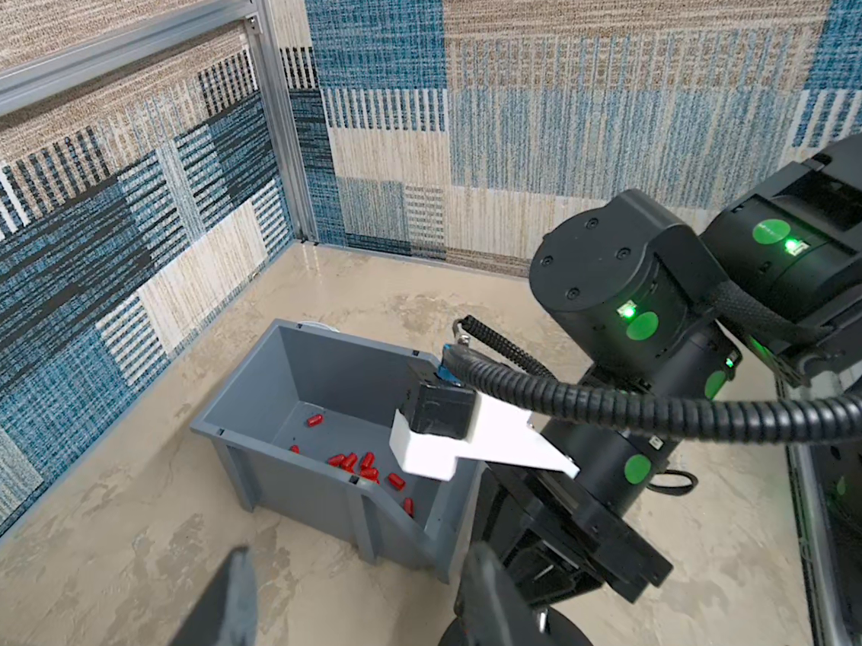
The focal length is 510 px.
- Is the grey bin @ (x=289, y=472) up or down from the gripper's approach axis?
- Down.
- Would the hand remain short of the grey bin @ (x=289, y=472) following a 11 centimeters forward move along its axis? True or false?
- True.
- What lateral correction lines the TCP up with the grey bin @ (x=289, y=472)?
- 6.5 centimeters left.
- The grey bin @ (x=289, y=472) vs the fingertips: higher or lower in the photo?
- Higher.
